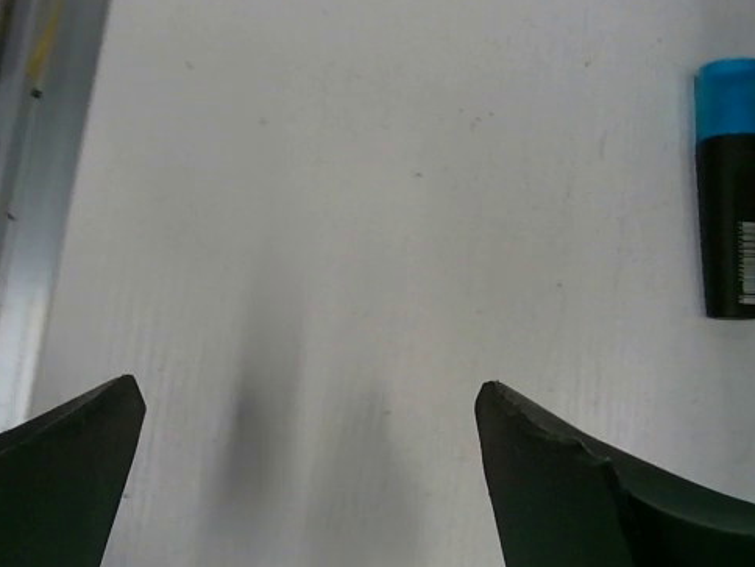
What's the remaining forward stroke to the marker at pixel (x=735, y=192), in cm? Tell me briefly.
Looks like 11.1 cm.

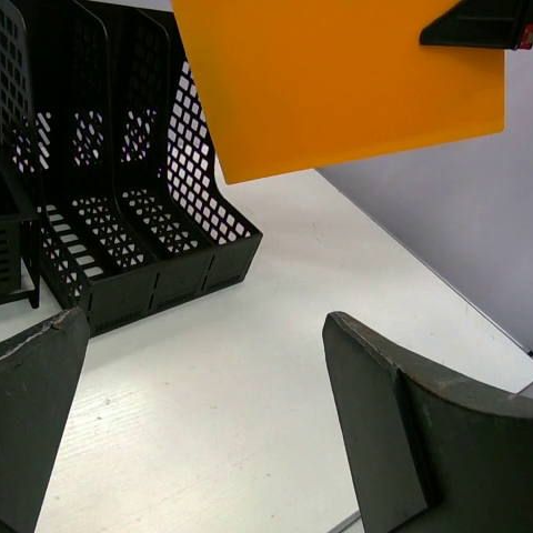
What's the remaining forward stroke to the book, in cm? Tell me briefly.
Looks like 37.0 cm.

